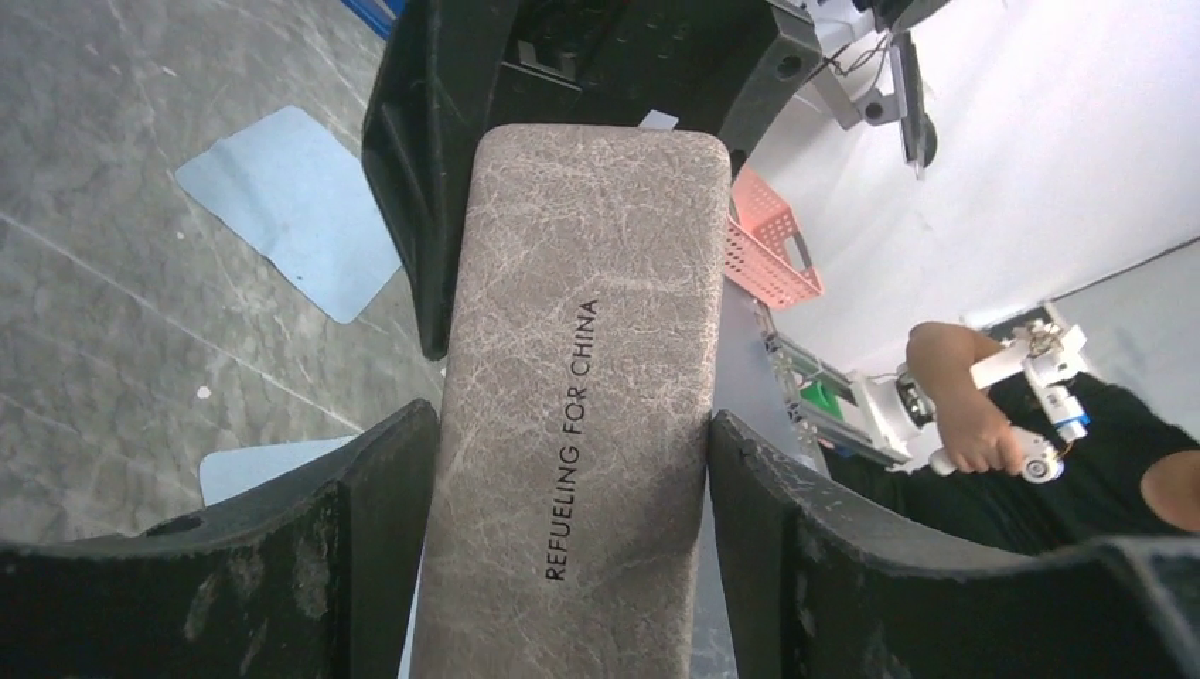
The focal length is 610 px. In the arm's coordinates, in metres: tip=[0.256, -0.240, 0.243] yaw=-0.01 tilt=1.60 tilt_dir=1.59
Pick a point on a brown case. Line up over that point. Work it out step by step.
Brown case: at (576, 402)
Going straight down, the gripper lands at: (573, 415)
Error right in the picture ≈ -0.007 m
Error up in the picture ≈ -0.004 m
Picture right, in the arm's axes = (cos(yaw), sin(yaw)) = (cos(-0.01), sin(-0.01)) = (1.000, -0.010)
Picture up, in the arm's axes = (-sin(yaw), cos(yaw)) = (0.010, 1.000)
Move = error right * picture right + error up * picture up = -0.007 * (1.000, -0.010) + (-0.004) * (0.010, 1.000) = (-0.007, -0.004) m
Goal = tip + move = (0.256, -0.240) + (-0.007, -0.004) = (0.249, -0.244) m
Length of the move = sqrt((-0.007)^2 + (-0.004)^2) = 0.008 m
Lined up already (within 0.02 m)? 0.008 < 0.02, so yes
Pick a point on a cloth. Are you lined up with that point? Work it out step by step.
Cloth: at (276, 177)
Going straight down, the gripper lands at: (573, 415)
Error right in the picture ≈ -0.076 m
Error up in the picture ≈ 0.270 m
Picture right, in the arm's axes = (cos(yaw), sin(yaw)) = (cos(-0.01), sin(-0.01)) = (1.000, -0.010)
Picture up, in the arm's axes = (-sin(yaw), cos(yaw)) = (0.010, 1.000)
Move = error right * picture right + error up * picture up = -0.076 * (1.000, -0.010) + 0.270 * (0.010, 1.000) = (-0.073, 0.271) m
Goal = tip + move = (0.256, -0.240) + (-0.073, 0.271) = (0.183, 0.031) m
Length of the move = sqrt((-0.073)^2 + 0.271^2) = 0.281 m
Lined up (within 0.02 m)? 0.281 >= 0.02, so no
